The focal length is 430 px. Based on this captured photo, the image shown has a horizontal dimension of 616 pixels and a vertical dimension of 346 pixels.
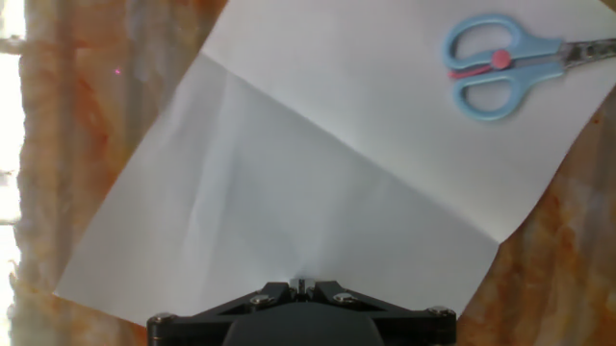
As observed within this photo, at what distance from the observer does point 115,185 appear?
26.0 centimetres

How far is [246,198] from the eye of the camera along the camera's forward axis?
10.21 inches

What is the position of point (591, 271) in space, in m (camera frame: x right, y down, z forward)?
(0.172, 0.063, 0.268)

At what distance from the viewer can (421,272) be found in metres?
0.266

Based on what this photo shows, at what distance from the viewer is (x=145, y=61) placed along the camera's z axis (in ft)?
0.822

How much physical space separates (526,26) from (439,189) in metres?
0.103

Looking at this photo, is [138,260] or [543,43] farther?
[138,260]

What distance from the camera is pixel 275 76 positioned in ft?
0.819

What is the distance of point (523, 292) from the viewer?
27.0 centimetres

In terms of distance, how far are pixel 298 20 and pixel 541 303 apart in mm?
225

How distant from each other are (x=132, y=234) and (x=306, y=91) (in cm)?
13.6

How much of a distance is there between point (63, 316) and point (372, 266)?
19.5cm

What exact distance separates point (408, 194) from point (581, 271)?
118 mm

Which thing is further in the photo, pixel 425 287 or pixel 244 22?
pixel 425 287

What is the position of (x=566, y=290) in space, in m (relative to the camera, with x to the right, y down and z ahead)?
(0.158, 0.075, 0.269)

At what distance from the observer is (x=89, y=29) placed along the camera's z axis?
9.78 inches

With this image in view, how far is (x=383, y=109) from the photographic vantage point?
0.826 ft

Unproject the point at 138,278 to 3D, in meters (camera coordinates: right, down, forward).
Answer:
(-0.106, 0.067, 0.268)

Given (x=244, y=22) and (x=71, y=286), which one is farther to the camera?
(x=71, y=286)

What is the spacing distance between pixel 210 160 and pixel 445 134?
139 millimetres

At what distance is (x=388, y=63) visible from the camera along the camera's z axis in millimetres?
248
